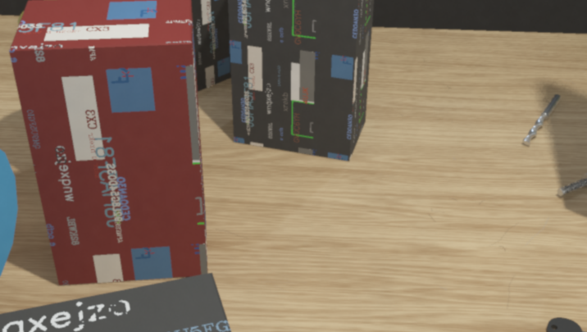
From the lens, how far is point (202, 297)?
0.842 ft

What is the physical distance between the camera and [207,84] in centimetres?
75.5

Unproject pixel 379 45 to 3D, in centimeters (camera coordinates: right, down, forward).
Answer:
(8.7, -12.2, 83.2)

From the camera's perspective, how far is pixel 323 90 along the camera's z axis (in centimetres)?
63.1

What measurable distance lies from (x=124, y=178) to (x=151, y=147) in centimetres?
2.8

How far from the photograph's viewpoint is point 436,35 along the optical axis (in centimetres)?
85.2

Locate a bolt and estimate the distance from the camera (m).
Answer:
(584, 181), 0.629 m

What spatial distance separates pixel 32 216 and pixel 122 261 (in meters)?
0.106

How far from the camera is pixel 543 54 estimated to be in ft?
2.689

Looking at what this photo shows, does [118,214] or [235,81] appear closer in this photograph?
[118,214]

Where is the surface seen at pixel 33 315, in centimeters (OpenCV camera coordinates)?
(-7.9, 4.5, 25.0)

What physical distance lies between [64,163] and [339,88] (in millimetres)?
227

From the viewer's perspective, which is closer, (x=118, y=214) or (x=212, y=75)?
(x=118, y=214)

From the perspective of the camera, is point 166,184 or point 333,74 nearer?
point 166,184

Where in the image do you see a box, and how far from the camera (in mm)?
(115,135), 480 mm

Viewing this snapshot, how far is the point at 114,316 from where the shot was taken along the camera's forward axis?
0.250 meters

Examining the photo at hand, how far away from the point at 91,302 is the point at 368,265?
0.327 m

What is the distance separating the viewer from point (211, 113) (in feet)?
2.366

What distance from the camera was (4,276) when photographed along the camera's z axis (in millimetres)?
549
